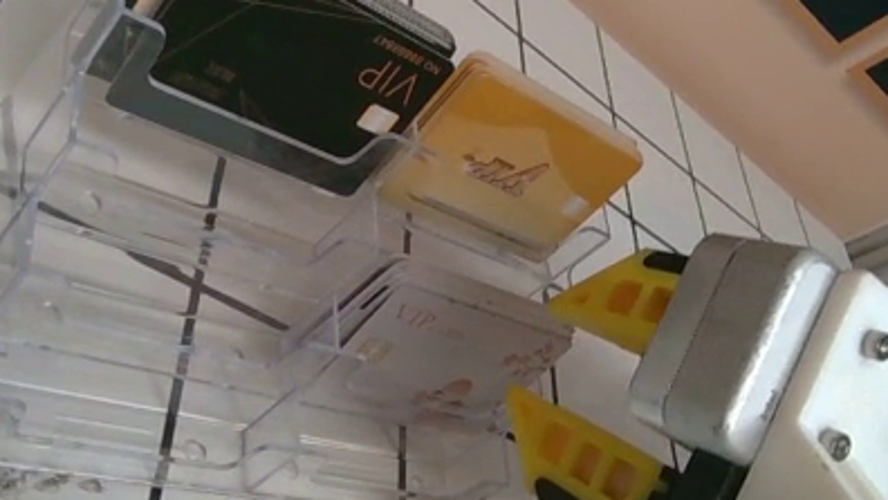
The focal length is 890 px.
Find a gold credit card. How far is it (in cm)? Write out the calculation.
Location: (514, 162)
Edge pixels: (472, 236), (555, 95)
Apparent size = √((555 − 472)² + (236 − 95)²) = 164 px
Real size ≈ 5.5 cm
Depth = focal length × real size / apparent size = 890 × 5.5 / 164 = 29.8 cm
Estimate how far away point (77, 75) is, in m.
0.221
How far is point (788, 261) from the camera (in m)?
0.162
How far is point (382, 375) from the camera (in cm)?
29.1
